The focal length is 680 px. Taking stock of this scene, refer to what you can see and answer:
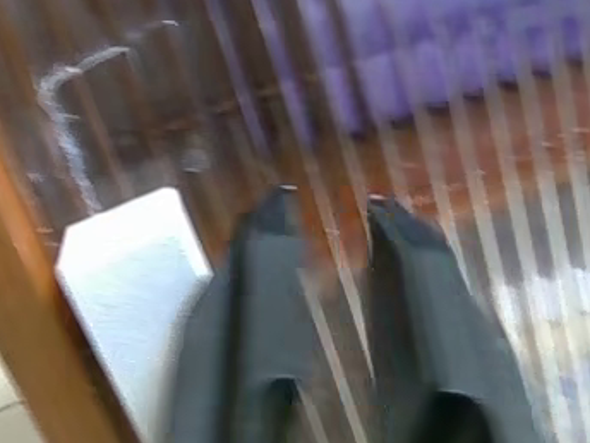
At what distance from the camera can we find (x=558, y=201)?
155mm

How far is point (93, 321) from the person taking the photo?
0.093 meters

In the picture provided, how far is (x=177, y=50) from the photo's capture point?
122 mm

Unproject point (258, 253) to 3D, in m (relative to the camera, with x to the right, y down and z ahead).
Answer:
(-0.005, 0.004, 0.090)

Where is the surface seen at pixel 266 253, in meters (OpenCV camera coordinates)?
(-0.004, 0.004, 0.090)

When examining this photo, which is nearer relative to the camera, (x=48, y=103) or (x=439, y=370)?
(x=439, y=370)

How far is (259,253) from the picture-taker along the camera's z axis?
0.296ft

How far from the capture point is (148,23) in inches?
4.67

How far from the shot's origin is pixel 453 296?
3.27 inches

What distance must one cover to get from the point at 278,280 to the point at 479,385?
27 mm

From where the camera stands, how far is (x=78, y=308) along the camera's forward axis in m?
0.093

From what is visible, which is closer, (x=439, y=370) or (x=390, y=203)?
(x=439, y=370)

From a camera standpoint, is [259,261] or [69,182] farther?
[69,182]

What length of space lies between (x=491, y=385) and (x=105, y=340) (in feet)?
0.168

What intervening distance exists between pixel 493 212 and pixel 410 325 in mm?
78

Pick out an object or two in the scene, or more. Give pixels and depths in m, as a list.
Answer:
- handle [141,296]: 0.094 m

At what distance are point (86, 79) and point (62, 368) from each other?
0.048m

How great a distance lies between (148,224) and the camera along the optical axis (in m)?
0.095
